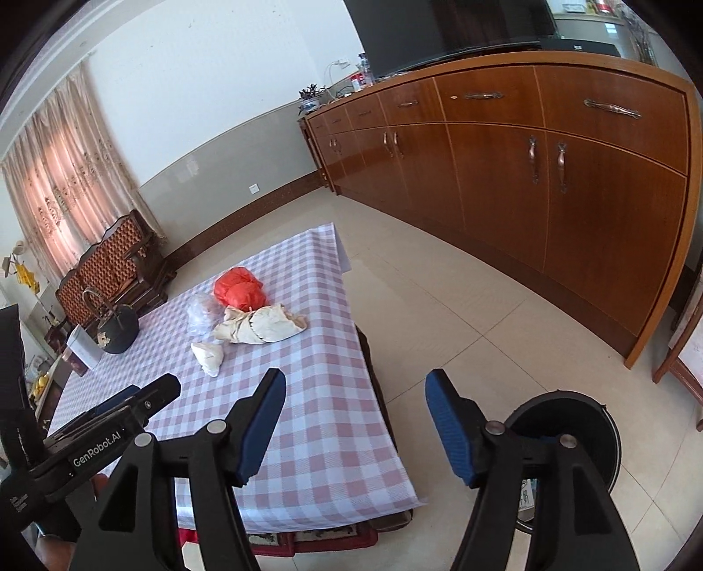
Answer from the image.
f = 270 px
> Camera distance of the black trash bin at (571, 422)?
approx. 339 millimeters
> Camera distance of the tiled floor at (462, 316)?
approx. 839 millimeters
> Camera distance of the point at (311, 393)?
approx. 253 millimeters
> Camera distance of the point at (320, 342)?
approx. 304 millimeters
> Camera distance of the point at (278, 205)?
approx. 2569 millimeters
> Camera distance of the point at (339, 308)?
approx. 373 millimeters
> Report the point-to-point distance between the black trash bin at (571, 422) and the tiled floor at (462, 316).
approx. 531 millimeters
